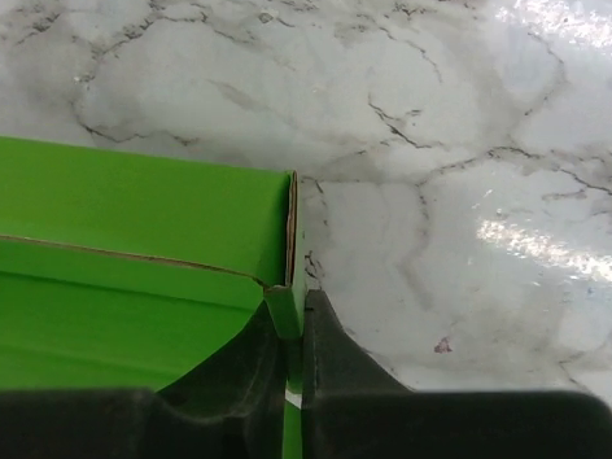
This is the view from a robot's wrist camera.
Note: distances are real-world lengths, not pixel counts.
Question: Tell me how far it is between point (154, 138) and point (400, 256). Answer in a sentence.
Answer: Measured in 3D, the distance from point (154, 138) to point (400, 256) is 0.115 metres.

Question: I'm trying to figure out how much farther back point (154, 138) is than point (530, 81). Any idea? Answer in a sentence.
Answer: Seen from the camera, point (154, 138) lies further off than point (530, 81) by about 0.038 metres.

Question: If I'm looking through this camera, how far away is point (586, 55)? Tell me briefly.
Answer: The camera is separated from point (586, 55) by 0.173 metres.

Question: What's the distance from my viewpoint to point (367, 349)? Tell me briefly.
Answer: The depth of point (367, 349) is 0.233 metres.

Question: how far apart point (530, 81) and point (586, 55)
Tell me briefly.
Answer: Point (530, 81) and point (586, 55) sit about 0.020 metres from each other.

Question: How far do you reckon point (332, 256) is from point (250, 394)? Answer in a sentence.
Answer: The actual distance between point (332, 256) and point (250, 394) is close to 0.145 metres.

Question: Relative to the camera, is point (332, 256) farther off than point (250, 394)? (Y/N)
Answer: Y

